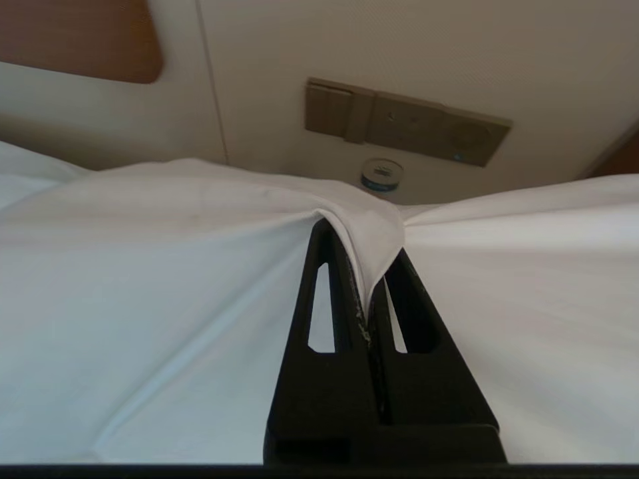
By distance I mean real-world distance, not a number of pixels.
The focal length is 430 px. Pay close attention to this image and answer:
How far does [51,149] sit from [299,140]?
48.2 centimetres

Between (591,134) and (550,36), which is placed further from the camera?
(591,134)

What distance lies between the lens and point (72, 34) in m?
0.52

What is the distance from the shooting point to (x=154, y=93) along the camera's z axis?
0.63 m

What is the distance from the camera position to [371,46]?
1.598ft

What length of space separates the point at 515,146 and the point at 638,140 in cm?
13.7

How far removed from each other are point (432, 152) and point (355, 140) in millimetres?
112

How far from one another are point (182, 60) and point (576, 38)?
1.515ft

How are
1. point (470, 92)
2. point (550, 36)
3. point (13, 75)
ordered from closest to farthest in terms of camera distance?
1. point (550, 36)
2. point (470, 92)
3. point (13, 75)

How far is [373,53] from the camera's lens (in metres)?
0.49

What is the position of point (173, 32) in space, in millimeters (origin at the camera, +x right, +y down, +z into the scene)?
(-180, -255, 527)

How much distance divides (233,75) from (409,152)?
269 millimetres

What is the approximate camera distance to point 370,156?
2.172 feet

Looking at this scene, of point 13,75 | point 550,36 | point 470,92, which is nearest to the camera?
point 550,36

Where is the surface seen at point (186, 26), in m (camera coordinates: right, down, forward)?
(-0.161, -0.257, 0.515)

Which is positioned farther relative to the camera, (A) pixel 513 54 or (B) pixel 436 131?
(B) pixel 436 131

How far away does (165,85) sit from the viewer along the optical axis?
0.61 metres

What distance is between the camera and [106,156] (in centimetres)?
78.8

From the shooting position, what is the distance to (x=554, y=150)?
56.5cm

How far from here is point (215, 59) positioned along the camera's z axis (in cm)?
55.1

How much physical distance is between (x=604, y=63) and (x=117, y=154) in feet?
2.45

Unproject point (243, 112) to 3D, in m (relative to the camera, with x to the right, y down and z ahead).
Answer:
(-0.111, -0.186, 0.628)
